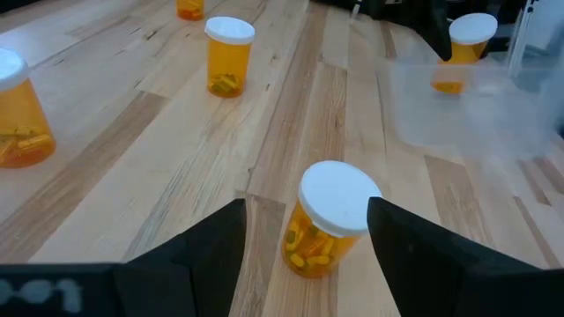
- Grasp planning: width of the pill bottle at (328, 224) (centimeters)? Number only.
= 4.0
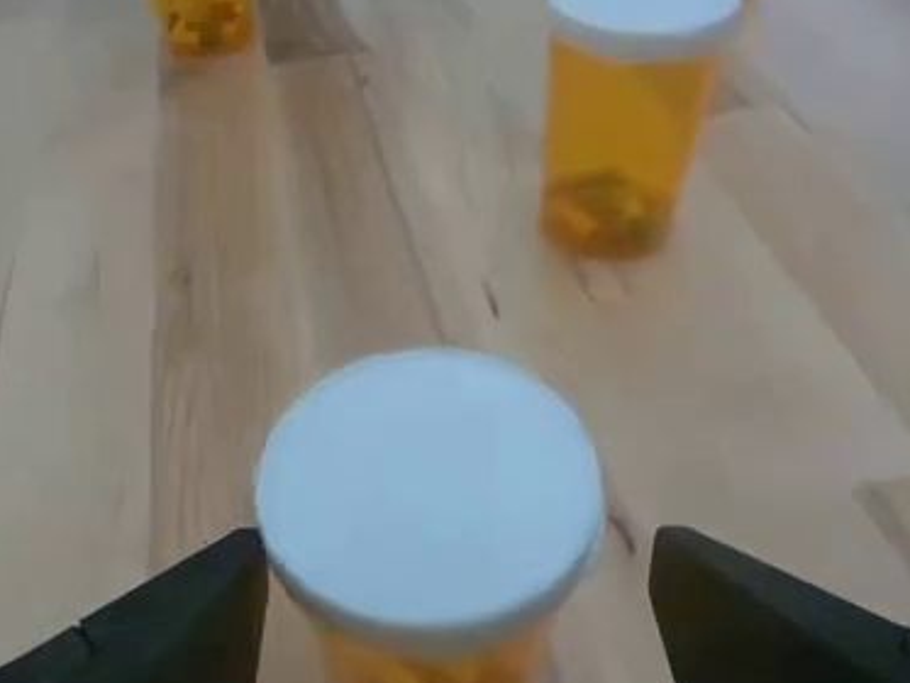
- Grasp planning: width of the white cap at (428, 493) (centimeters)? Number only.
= 4.3
